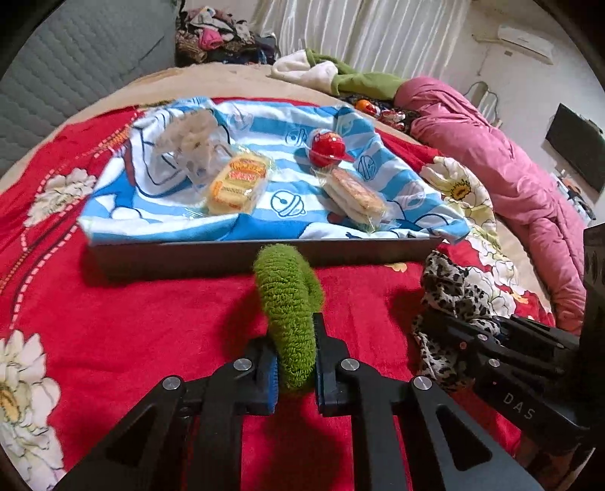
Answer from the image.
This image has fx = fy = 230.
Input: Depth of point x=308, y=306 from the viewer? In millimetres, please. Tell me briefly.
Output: Point x=308, y=306 lies at roughly 95mm from the camera.
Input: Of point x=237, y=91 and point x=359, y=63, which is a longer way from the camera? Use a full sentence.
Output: Of point x=237, y=91 and point x=359, y=63, the one farther from the camera is point x=359, y=63.
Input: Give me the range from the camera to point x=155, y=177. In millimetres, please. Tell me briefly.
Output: By my estimate, point x=155, y=177 is 191mm from the camera.
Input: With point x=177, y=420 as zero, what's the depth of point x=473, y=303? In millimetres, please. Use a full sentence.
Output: Relative to the camera, point x=473, y=303 is deeper than point x=177, y=420 by 72mm.
